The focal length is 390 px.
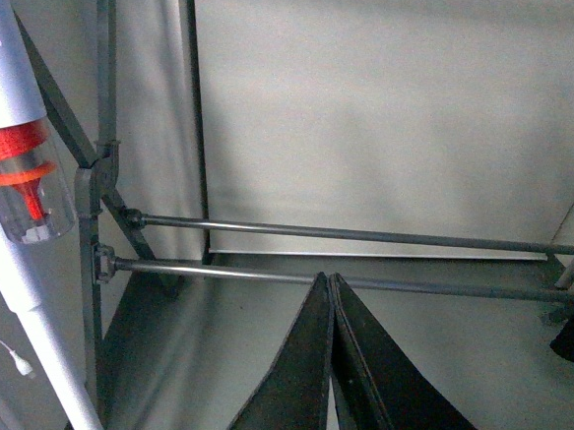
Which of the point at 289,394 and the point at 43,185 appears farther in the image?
the point at 43,185

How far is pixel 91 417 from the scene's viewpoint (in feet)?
2.11

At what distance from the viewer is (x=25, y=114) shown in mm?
458

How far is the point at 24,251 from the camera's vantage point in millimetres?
516

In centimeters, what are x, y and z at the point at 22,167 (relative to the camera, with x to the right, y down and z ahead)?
(-32.2, -5.7, 47.2)

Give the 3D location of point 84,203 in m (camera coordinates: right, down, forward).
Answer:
(-0.402, -0.023, 0.773)

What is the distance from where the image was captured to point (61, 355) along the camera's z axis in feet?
1.91

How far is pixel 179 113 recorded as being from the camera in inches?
45.63

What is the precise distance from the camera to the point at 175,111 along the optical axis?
115.5 cm

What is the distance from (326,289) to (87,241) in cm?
82.2

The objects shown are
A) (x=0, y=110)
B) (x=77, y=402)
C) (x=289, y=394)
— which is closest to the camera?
(x=289, y=394)

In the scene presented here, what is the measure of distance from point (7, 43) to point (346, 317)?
0.52m

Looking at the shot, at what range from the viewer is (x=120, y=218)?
96.9cm

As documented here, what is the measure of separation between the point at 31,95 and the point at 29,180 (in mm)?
102

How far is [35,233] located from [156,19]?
72.4cm

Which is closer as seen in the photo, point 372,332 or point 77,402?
point 372,332

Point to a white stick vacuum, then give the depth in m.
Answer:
(11, 157), 0.460 m

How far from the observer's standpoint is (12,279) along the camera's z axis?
0.51 m
